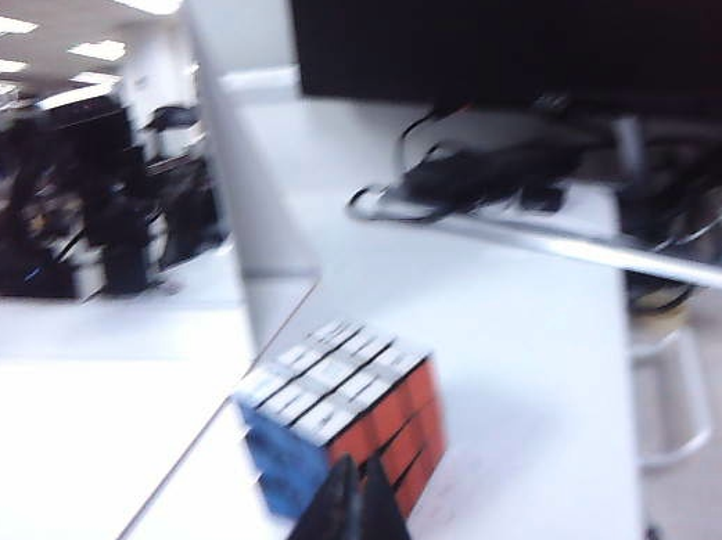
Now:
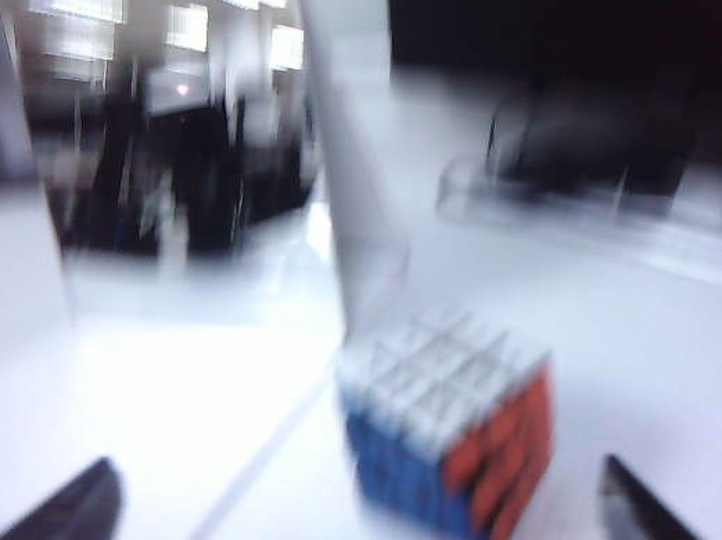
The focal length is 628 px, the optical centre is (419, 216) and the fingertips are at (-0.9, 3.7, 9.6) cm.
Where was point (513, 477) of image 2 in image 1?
[404, 470]
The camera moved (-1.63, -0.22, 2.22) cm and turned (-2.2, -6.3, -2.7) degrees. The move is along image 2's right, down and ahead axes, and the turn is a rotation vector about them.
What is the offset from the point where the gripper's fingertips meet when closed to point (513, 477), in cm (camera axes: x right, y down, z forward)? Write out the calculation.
In image 1: (404, 470)
Lens distortion: small
Without the rotation = (404, 470) rotated by (2.2, 6.3, 2.7) degrees = (462, 444)
Shift in x = 462 − 513 = -51 px
Pixels from centre = 462 − 419 = 43 px
Depth = (focal length × move right − pixels from centre × move ahead) ÷ shift = (628 × (-1.63) − 43 × 2.22) ÷ (-51) = (-1023.64 − 95.46) ÷ (-51) = -1119.1 ÷ (-51) = 21.9 cm
Right of the camera = (x − centre x) × depth ÷ focal length = (513 − 419) × 21.9 ÷ 628 = 3.3 cm
Down from the camera = (y − centre y) × depth ÷ focal length = (477 − 216) × 21.9 ÷ 628 = 9.1 cm
Offset = (right, down, depth) − fingertips = (3.3, 9.1, 21.9) − (-0.9, 3.7, 9.6) = (4.2, 5.4, 12.3) cm
Would the fingertips close on that exact spot? no
